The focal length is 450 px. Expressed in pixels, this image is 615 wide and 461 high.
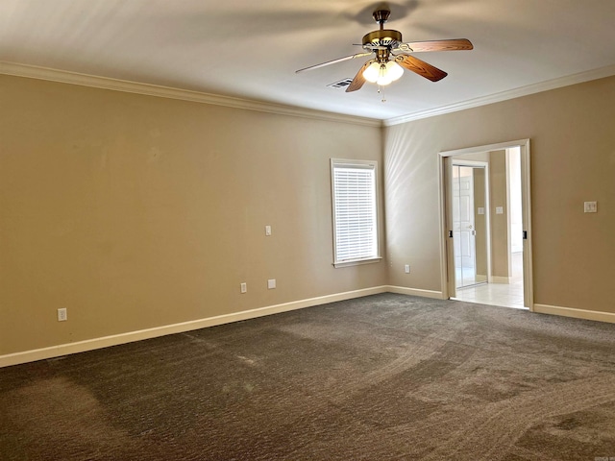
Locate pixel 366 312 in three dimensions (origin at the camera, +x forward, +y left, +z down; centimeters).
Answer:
(569, -74, 103)

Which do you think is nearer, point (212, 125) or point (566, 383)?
point (566, 383)

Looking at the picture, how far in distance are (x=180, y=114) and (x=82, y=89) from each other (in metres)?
1.01

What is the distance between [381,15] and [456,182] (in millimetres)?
5049

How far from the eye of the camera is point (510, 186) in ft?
25.5

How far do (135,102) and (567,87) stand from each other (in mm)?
4717

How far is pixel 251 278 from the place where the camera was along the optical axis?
5641 mm

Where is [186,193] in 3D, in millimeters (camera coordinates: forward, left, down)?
(5121, 1364, -419)

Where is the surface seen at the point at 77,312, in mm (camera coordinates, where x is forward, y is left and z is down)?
(4402, 2238, 799)

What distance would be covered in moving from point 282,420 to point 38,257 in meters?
2.88

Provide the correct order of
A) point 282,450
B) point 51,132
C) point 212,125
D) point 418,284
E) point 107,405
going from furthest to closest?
point 418,284, point 212,125, point 51,132, point 107,405, point 282,450

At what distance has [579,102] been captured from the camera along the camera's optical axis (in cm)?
496

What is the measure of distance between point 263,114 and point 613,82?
3.89 meters

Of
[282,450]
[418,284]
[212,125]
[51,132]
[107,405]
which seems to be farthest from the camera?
[418,284]

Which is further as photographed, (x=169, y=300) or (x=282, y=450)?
(x=169, y=300)

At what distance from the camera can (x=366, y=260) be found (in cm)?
685

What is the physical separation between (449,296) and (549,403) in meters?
3.55

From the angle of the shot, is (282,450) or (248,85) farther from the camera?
(248,85)

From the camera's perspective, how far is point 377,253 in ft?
23.1

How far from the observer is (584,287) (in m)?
5.00

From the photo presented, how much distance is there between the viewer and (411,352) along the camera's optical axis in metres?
4.04

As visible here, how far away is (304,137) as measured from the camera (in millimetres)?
6180

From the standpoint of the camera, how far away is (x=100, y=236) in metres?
4.55
